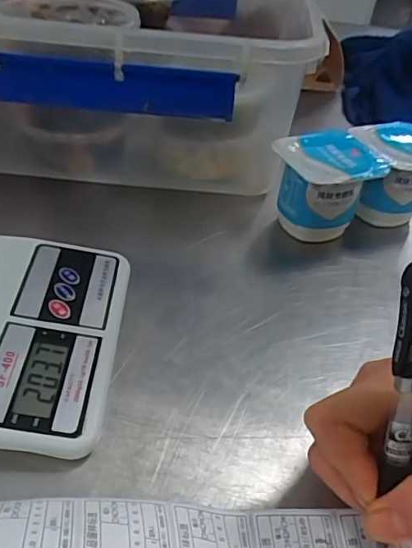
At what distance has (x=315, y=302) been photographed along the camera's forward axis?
0.348m

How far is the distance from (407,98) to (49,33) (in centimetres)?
41.6

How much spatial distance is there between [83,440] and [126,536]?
0.195ft

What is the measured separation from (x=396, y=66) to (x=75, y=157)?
393 mm

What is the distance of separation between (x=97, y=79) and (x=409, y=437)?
304mm

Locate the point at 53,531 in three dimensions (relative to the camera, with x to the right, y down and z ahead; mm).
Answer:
(-60, 101, 182)

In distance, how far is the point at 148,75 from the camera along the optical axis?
367mm

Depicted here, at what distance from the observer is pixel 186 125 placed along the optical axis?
41.4 centimetres

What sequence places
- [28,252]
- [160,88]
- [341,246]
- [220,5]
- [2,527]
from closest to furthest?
1. [2,527]
2. [28,252]
3. [160,88]
4. [341,246]
5. [220,5]

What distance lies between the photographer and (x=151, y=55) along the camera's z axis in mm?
358

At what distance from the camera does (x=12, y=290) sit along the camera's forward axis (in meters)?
0.297

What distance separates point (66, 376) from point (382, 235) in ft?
0.929

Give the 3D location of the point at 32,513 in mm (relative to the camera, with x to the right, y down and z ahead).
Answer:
(-71, 99, 191)

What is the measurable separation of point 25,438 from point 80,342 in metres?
0.067

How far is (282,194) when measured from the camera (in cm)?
39.7

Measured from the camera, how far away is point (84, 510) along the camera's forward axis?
0.201m

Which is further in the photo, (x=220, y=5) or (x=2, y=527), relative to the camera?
(x=220, y=5)

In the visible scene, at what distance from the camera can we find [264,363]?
13.26 inches

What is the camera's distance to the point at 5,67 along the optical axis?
0.363m

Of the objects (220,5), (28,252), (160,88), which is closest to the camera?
(28,252)

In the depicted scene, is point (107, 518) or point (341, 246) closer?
point (107, 518)

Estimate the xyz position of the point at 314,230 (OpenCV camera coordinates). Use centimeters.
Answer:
(8.1, -3.0, 39.0)
